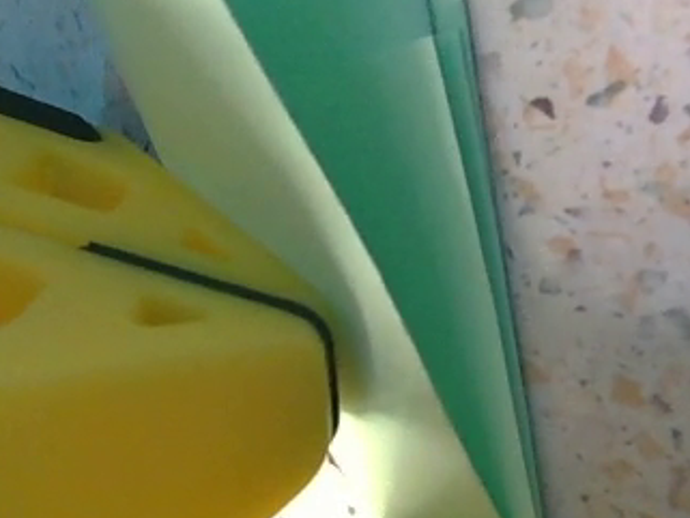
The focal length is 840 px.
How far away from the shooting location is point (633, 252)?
6.7cm

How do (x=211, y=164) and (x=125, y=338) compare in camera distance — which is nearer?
(x=125, y=338)

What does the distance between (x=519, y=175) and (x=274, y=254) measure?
0.082 ft

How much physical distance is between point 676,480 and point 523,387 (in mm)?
15

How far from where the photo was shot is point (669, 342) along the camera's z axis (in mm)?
66

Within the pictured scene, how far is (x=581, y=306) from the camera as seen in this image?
7.1 centimetres

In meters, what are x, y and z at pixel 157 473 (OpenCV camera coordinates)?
(-0.014, 0.016, 0.062)

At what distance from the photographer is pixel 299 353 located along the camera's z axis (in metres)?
0.069

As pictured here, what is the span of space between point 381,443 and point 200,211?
0.098 feet

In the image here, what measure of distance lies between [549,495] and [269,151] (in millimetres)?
42

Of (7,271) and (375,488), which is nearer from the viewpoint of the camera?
(7,271)

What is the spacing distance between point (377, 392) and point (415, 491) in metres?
0.012

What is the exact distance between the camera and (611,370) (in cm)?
7.0

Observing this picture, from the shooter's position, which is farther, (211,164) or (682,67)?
(211,164)

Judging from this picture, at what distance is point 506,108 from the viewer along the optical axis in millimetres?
72

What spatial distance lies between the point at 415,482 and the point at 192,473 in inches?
1.13

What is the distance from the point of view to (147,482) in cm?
6.2

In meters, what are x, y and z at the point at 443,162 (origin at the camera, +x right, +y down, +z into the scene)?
(0.009, -0.008, 0.074)

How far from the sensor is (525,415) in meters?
0.077

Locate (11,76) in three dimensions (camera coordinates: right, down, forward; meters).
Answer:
(-0.048, -0.026, 0.125)

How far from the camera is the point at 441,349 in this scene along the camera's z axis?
78mm
